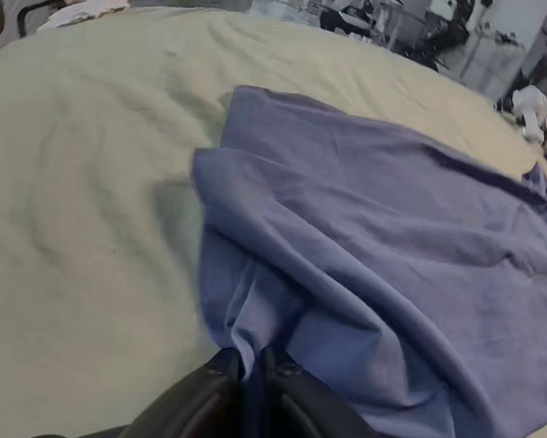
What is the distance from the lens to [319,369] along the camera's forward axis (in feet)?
0.346

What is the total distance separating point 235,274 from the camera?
0.414 feet

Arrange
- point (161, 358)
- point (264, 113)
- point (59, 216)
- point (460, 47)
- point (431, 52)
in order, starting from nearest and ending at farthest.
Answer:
point (161, 358) → point (59, 216) → point (264, 113) → point (431, 52) → point (460, 47)

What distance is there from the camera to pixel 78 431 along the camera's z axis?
0.067 meters

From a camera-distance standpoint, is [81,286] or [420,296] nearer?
[81,286]

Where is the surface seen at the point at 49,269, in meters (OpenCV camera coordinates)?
(-0.116, 0.024, 0.108)

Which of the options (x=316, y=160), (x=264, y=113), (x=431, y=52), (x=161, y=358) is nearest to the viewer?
(x=161, y=358)

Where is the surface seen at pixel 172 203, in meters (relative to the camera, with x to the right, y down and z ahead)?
(-0.058, -0.009, 0.152)

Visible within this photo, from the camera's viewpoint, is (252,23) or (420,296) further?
(252,23)

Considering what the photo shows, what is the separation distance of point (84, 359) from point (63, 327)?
20mm

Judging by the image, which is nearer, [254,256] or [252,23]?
[254,256]

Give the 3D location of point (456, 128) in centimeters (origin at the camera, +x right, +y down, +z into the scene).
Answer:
(30.3, -15.2, 37.6)

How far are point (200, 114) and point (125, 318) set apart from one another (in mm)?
176

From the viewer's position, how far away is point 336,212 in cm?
16.6

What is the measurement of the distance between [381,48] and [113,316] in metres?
0.980

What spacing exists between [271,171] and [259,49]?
335 mm

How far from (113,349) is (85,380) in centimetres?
1.9

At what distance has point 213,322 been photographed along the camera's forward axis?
11.0 cm

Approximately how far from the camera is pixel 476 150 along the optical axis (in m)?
0.342

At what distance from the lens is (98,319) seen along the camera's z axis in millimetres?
101

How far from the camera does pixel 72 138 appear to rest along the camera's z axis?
0.175 m

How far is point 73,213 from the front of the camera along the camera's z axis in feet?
0.436

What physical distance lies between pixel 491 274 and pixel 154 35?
0.579 meters
